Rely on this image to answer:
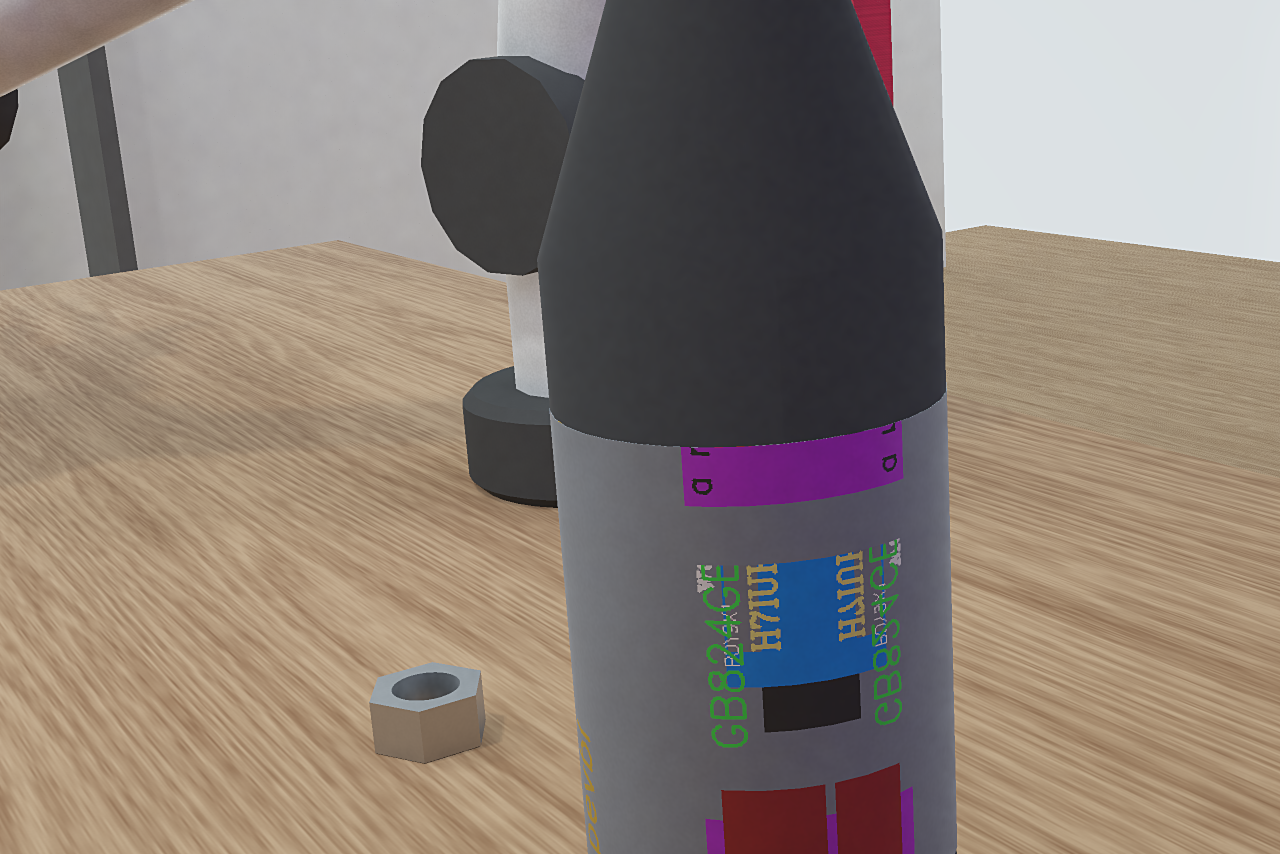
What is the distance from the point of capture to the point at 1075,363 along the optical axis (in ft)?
14.069

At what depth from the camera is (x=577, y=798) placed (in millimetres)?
378

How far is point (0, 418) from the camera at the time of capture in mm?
775

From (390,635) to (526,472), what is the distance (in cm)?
11.5

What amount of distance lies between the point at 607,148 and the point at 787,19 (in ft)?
0.098

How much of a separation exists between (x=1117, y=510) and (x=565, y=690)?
0.207 meters

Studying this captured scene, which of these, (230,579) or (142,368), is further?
(142,368)

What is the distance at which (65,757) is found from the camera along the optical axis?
0.417m

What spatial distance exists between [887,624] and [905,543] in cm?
1.2

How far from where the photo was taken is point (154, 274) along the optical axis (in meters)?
1.158

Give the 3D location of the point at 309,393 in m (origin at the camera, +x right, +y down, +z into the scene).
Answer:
(-0.153, -0.016, 0.780)

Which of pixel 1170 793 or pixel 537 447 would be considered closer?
pixel 1170 793

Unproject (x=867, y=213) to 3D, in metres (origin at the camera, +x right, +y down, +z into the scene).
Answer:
(0.031, -0.029, 0.227)

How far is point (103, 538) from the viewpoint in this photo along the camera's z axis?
0.588 m

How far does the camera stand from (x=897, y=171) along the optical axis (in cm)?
23.3

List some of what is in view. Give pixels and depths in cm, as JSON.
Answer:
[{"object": "nut", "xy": [428, 712], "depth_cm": 39.7}]

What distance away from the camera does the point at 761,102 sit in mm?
223

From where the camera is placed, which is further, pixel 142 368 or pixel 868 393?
pixel 142 368
